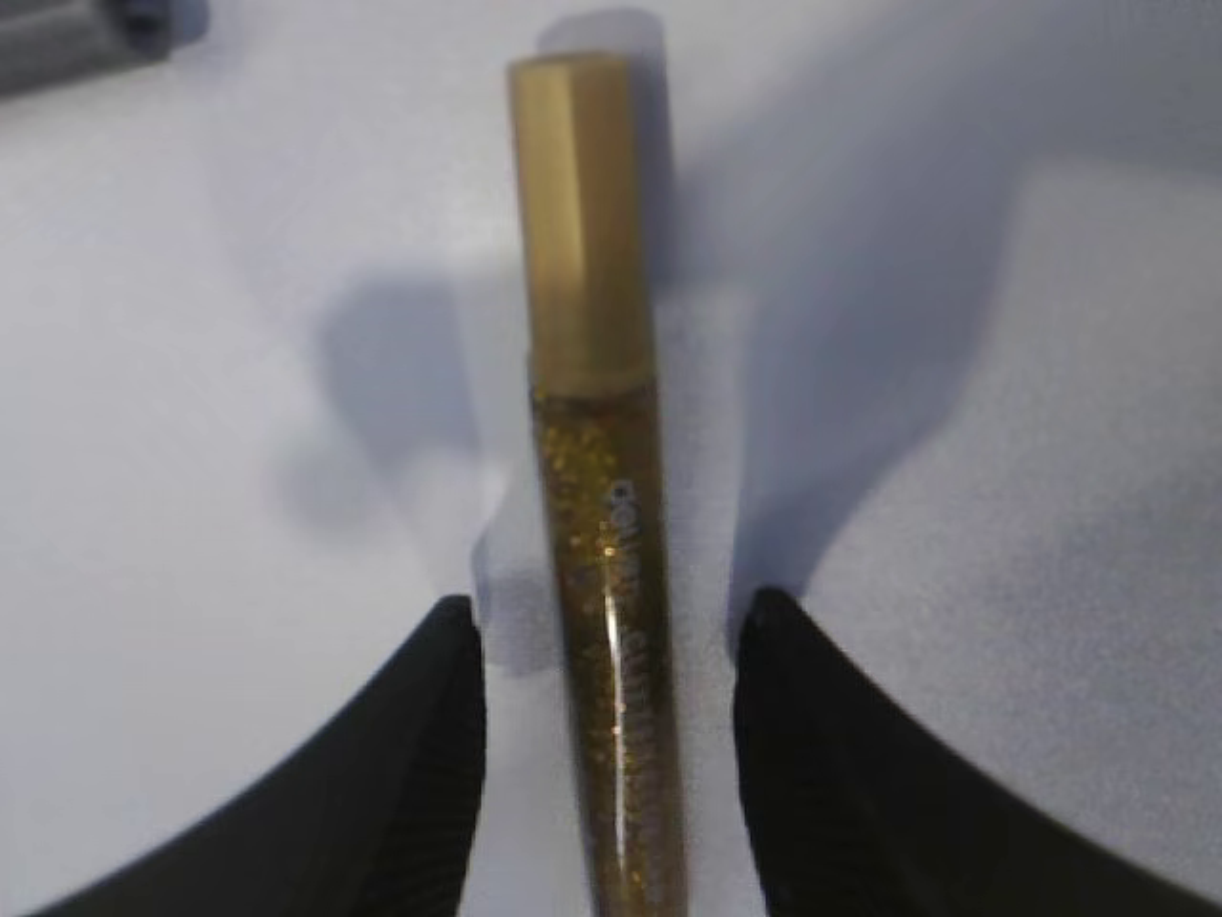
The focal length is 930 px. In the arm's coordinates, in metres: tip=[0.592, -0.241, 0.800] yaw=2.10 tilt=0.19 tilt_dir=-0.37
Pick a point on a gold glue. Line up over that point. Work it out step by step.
Gold glue: at (594, 344)
Spot straight below the gripper: (606, 620)
Gap right in the image ~ 0.000 m
Gap up in the image ~ 0.043 m
Image right, in the arm's axes = (cos(yaw), sin(yaw)) = (cos(2.10), sin(2.10)) = (-0.505, 0.863)
Image up, in the arm's axes = (-sin(yaw), cos(yaw)) = (-0.863, -0.505)
Move = gap right * image right + gap up * image up = 0.000 * (-0.505, 0.863) + 0.043 * (-0.863, -0.505) = (-0.037, -0.022) m
New position = tip + move = (0.592, -0.241) + (-0.037, -0.022) = (0.555, -0.263) m
Distance to move = sqrt((-0.037)**2 + (-0.022)**2) = 0.043 m
Lined up already (within 0.02 m)? 0.043 >= 0.02, so no
